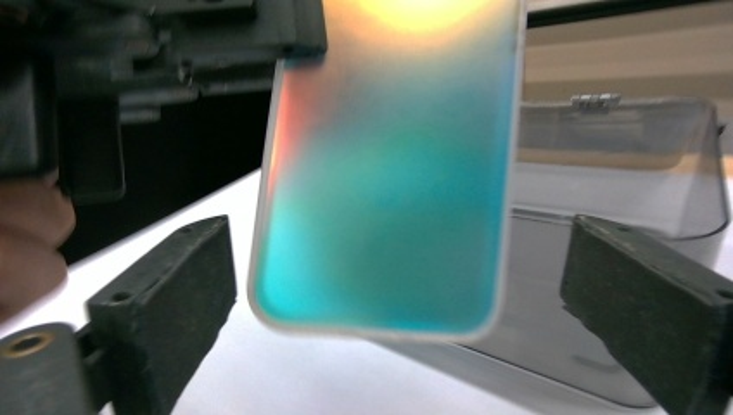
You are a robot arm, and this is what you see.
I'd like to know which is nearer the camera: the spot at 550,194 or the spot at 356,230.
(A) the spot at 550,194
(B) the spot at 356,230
(B)
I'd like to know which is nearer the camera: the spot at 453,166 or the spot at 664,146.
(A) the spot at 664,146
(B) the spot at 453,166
(B)
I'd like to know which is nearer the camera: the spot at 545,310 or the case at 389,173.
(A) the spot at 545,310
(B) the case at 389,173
(B)
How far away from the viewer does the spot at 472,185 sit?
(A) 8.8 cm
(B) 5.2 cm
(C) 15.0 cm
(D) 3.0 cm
(A)
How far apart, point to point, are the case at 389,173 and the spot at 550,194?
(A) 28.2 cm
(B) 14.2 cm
(A)
